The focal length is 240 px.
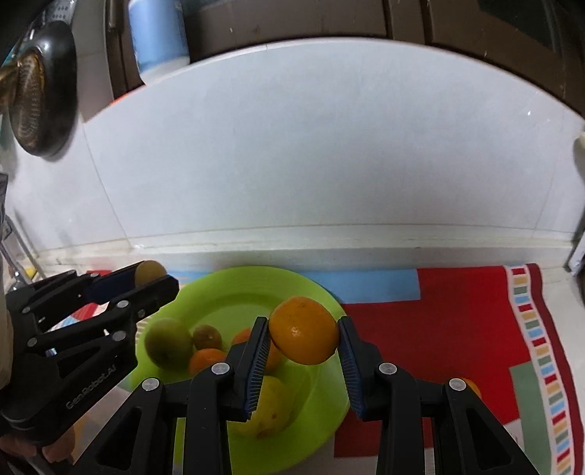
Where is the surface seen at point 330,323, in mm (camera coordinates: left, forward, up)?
(-16, 97, -36)

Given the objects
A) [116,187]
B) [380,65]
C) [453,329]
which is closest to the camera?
[380,65]

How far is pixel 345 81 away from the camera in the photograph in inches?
6.48

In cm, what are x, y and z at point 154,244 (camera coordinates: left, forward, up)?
(19.4, 29.8, -0.7)

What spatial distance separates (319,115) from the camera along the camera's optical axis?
186mm

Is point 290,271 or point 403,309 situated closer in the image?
point 403,309

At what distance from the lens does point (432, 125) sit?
17.2cm

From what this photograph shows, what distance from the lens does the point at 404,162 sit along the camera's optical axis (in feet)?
0.653

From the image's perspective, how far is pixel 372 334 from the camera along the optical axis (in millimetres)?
201

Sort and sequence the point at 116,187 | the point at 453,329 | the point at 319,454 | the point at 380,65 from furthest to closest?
1. the point at 116,187
2. the point at 453,329
3. the point at 380,65
4. the point at 319,454

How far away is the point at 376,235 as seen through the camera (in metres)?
0.246

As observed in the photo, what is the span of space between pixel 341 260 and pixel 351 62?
198 millimetres

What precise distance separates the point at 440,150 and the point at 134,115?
0.310 metres

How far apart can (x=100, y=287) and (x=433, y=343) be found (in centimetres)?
27.6

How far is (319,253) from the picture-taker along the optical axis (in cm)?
25.5

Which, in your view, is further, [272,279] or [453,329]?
[272,279]

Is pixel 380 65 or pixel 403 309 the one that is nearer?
pixel 380 65

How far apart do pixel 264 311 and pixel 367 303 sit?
10.5cm

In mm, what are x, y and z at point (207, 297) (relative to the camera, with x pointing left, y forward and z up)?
(95, 250, -66)

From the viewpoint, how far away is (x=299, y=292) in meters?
0.237

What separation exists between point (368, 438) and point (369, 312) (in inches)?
4.82

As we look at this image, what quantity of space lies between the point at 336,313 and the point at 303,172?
0.439ft

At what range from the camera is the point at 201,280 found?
0.264m
